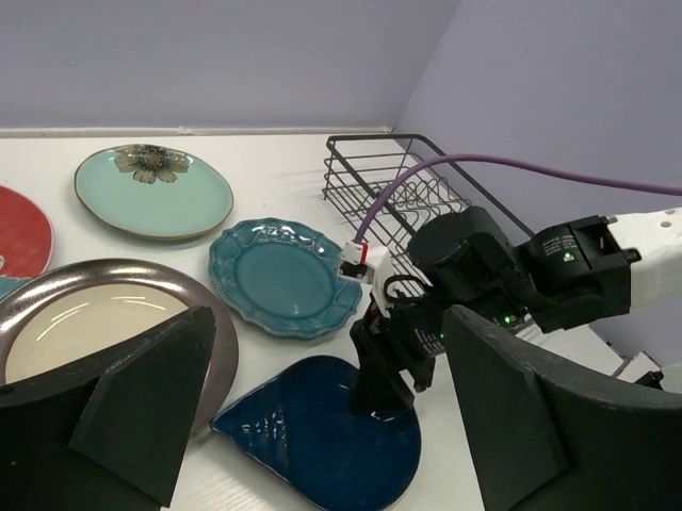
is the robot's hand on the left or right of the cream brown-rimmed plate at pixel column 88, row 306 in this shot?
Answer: right
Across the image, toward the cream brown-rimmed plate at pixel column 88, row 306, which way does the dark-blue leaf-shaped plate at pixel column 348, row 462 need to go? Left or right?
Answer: left
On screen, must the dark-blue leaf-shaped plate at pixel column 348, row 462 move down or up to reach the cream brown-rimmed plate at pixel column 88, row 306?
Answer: up
